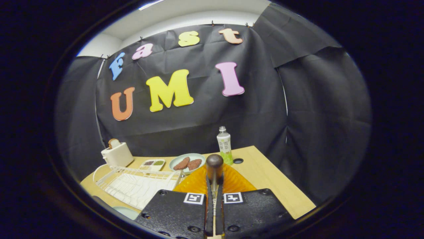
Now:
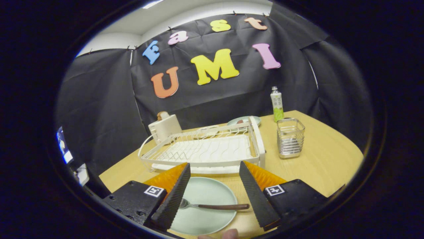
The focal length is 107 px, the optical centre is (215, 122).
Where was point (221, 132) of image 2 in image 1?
[162, 171]
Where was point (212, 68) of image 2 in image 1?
[165, 93]
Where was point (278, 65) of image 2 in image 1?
[241, 90]
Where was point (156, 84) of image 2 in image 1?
[114, 104]
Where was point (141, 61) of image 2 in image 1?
[107, 74]
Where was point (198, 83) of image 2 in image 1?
[151, 109]
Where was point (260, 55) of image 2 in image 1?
[222, 78]
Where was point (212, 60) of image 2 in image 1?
[166, 83]
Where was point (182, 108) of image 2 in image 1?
[135, 134]
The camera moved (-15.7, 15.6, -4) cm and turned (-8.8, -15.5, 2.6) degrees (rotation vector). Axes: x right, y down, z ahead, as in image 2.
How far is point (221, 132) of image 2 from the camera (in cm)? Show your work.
In image 1: (162, 171)
Lens distortion: too large to triangulate
Depth ≈ 58.2 cm
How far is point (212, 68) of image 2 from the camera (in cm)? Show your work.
In image 1: (165, 93)
Lens distortion: too large to triangulate
Depth ≈ 75.3 cm
